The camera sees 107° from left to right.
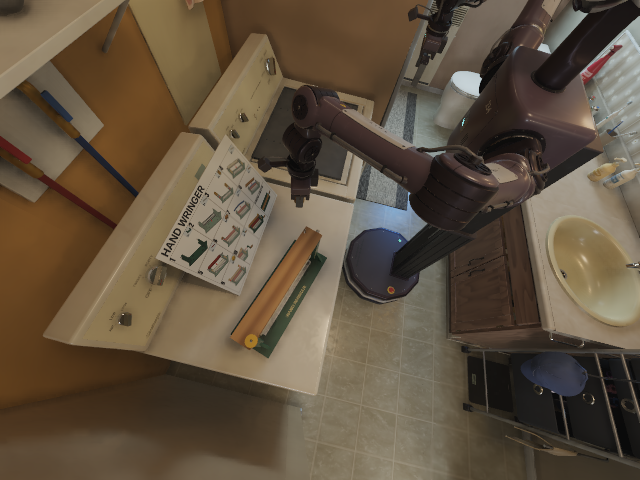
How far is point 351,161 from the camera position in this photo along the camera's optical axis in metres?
1.11

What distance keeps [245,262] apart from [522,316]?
1.24 m

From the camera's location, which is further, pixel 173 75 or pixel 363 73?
pixel 363 73

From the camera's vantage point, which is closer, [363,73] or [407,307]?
[363,73]

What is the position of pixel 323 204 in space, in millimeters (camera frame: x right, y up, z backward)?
(14, 146, -981)

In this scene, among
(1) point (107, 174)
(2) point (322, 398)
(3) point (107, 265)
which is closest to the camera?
(3) point (107, 265)

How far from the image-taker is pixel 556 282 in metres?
1.03

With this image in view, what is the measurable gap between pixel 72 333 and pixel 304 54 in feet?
4.62

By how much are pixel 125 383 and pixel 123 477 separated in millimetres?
782

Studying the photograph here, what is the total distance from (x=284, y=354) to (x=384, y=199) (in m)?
1.72

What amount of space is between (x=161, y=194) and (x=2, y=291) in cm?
40.9

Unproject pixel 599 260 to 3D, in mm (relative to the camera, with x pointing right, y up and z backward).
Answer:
(1410, -103, -1199)

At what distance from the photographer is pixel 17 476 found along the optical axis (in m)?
0.42

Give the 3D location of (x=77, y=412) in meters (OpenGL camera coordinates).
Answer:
(-0.722, -0.513, -0.707)

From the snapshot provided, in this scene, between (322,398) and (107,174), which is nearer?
(107,174)

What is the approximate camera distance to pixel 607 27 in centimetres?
43.4

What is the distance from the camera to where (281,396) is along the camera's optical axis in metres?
1.46

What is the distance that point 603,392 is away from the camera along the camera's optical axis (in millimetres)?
896

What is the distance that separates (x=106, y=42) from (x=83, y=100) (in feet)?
0.53

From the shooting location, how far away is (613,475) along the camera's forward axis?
1087mm

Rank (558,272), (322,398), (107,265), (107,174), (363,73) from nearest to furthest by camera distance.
(107,265) < (107,174) < (558,272) < (363,73) < (322,398)

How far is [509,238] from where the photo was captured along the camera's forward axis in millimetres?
1273

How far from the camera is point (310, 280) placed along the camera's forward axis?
831 millimetres
